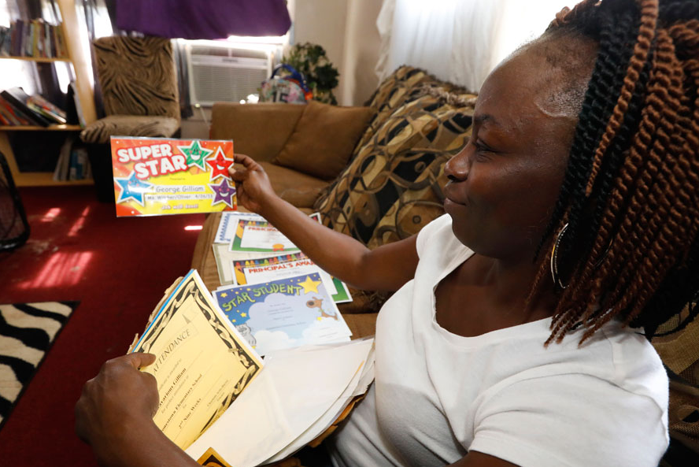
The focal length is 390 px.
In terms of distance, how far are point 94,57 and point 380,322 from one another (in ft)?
11.9

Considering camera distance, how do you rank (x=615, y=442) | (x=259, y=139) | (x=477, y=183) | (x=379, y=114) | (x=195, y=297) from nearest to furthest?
(x=615, y=442) → (x=477, y=183) → (x=195, y=297) → (x=379, y=114) → (x=259, y=139)

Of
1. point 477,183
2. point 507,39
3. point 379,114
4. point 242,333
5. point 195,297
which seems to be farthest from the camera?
point 379,114

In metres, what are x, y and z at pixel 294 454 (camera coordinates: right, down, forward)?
(-0.09, 0.38, 0.66)

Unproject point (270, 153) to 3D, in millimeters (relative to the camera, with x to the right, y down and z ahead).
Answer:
(-497, -500, 2426)

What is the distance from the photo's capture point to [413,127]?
4.23 feet

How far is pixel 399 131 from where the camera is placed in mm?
1341

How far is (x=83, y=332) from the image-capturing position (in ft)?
5.41

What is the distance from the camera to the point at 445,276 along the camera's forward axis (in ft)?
2.26

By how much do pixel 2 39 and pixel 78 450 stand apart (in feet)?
9.68

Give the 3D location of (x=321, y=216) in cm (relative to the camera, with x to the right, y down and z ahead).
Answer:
(-11, -7, 153)

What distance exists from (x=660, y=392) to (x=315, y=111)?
2.18 m

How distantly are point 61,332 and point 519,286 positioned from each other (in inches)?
73.6

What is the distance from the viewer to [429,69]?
1.97m

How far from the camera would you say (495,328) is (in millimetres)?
564

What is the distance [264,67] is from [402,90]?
2167mm

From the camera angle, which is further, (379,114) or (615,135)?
(379,114)

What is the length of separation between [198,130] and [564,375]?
12.5 feet

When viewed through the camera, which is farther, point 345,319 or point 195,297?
point 345,319

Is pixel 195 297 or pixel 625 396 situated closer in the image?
pixel 625 396

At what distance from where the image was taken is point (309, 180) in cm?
212

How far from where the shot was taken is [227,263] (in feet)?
4.24

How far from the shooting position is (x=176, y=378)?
0.58 meters
